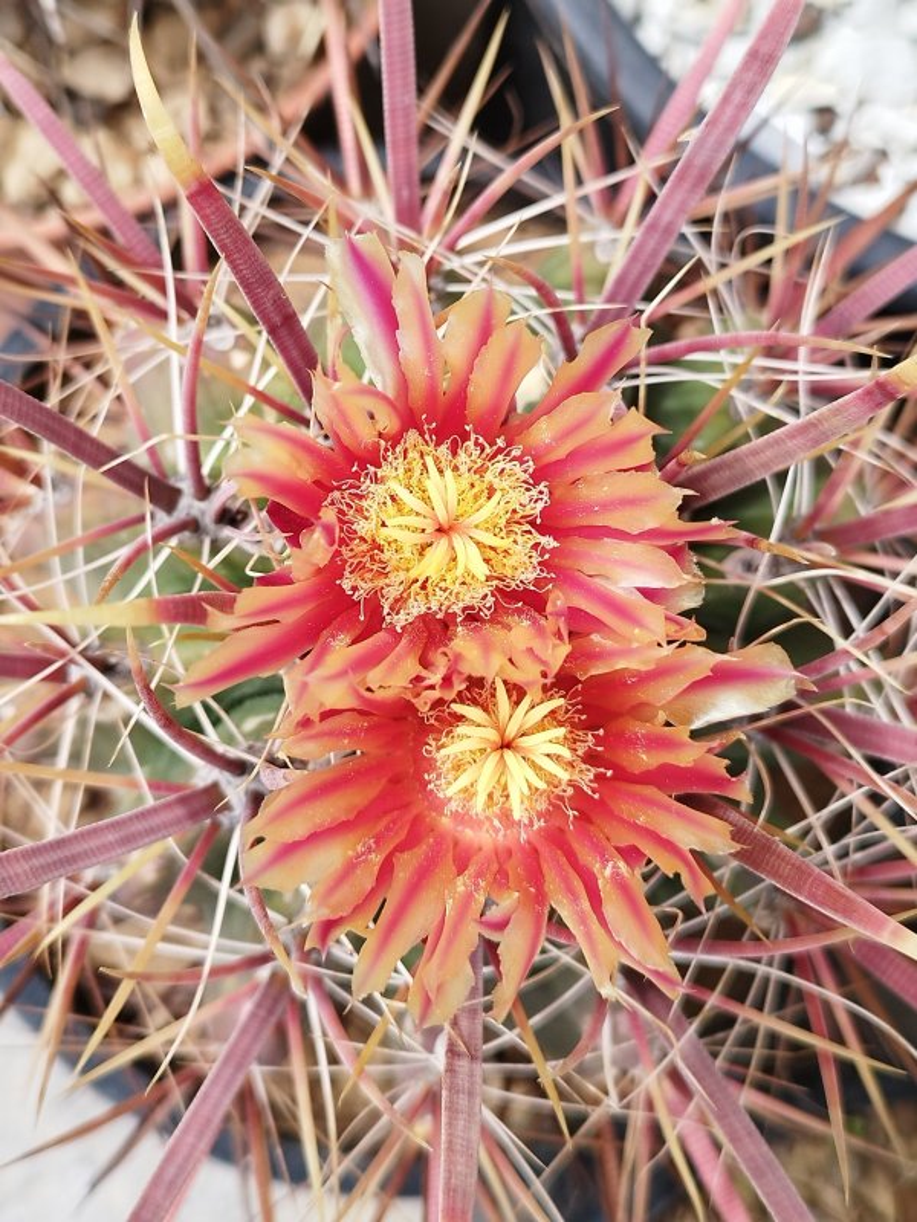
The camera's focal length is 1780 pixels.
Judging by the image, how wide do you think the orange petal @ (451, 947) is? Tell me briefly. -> roughly 0.005 m
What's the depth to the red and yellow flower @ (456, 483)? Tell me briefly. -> Looks like 0.206 m.
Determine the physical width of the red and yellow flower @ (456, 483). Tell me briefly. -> 0.054 m, roughly.
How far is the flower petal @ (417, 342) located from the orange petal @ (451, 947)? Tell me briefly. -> Somewhere around 0.067 m.
